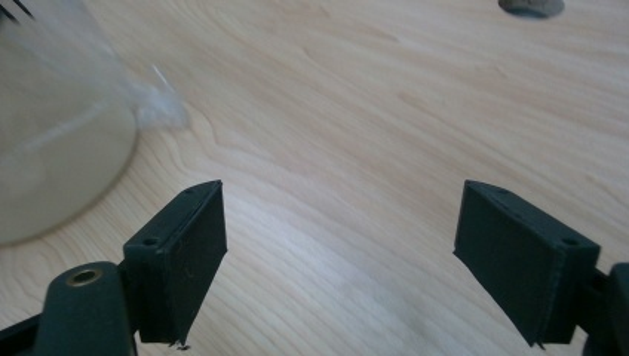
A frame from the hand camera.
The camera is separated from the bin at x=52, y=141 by 0.154 m.
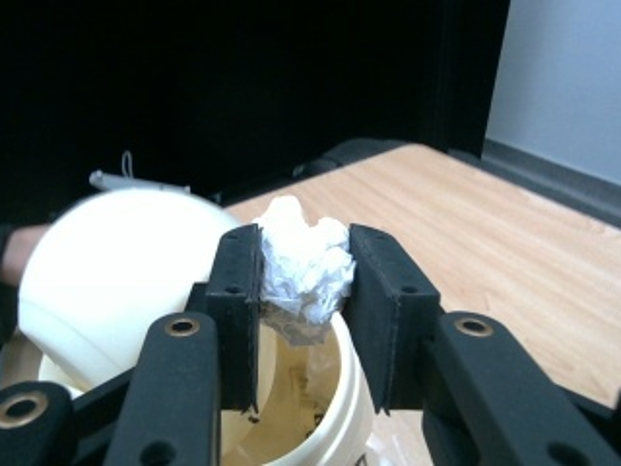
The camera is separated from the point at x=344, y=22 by 1.312 m.
